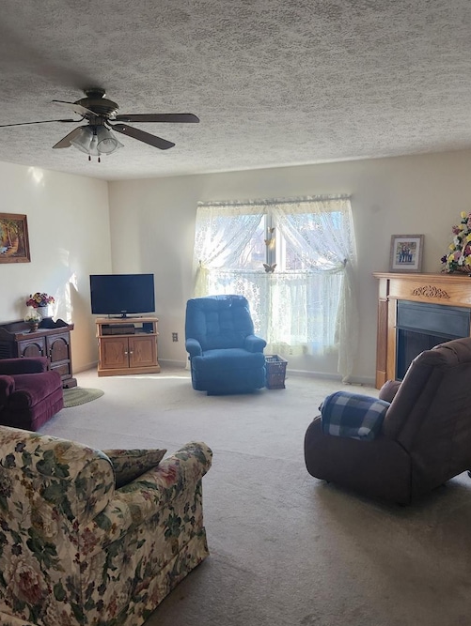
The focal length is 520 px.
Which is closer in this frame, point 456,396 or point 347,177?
point 456,396

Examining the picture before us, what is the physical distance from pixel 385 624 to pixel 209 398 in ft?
11.3

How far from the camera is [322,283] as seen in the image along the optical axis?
6.05 meters

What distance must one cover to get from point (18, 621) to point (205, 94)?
2904 mm

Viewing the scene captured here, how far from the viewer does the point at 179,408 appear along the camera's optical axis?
504 centimetres

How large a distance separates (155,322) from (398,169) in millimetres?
3335

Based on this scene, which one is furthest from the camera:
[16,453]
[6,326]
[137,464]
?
[6,326]

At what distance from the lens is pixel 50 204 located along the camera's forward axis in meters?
6.11

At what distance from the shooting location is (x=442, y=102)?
3.42 meters

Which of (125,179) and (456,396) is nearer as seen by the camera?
(456,396)

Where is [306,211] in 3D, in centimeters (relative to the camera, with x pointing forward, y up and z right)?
(601, 118, 83)

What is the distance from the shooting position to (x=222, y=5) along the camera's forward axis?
2035mm

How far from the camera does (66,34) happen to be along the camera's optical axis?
7.49 feet

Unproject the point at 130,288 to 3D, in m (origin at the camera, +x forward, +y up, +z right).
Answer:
(6.55, 0.31, -1.33)

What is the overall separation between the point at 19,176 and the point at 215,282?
2563 mm

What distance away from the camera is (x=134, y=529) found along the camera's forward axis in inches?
77.8

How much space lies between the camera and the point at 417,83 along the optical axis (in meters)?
3.02

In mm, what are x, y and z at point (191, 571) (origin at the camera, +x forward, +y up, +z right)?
(2451, -1242, -212)

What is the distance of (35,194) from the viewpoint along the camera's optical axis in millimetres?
5890

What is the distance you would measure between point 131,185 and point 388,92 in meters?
4.48

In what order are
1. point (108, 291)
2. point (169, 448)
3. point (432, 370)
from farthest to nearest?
point (108, 291) → point (169, 448) → point (432, 370)

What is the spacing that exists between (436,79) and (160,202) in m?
4.45

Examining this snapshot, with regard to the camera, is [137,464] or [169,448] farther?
[169,448]
